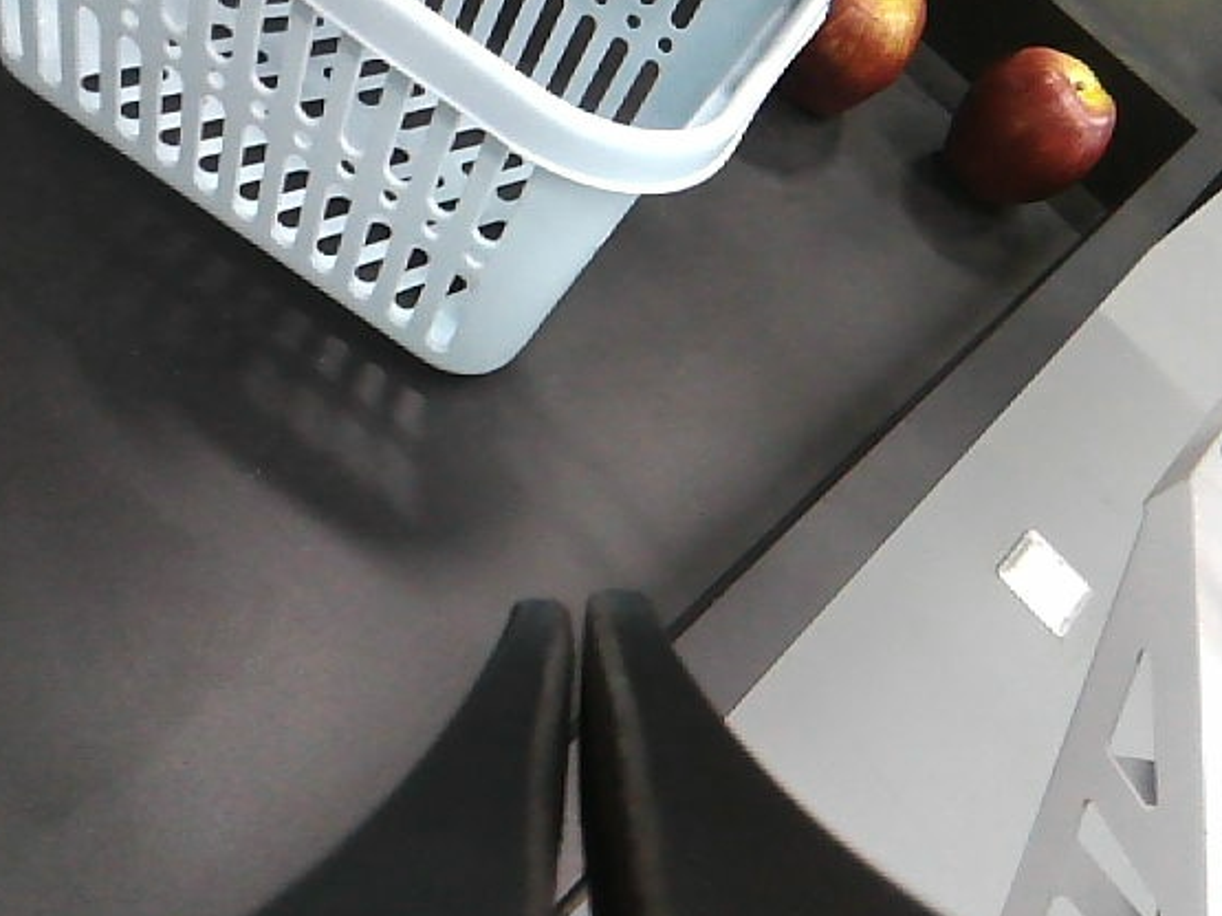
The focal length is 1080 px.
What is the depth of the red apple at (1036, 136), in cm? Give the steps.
Actual size ≈ 7.5 cm
Edges: (978, 78), (1079, 179)
Size in the image = √((1079 − 978)² + (179 − 78)²) = 143 px
Distance from the camera = focal length × actual size ÷ size in the image = 1080 × 7.5 ÷ 143 = 56.6 cm
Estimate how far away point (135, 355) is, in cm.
36.0
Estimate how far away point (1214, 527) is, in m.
0.413
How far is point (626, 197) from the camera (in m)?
0.321
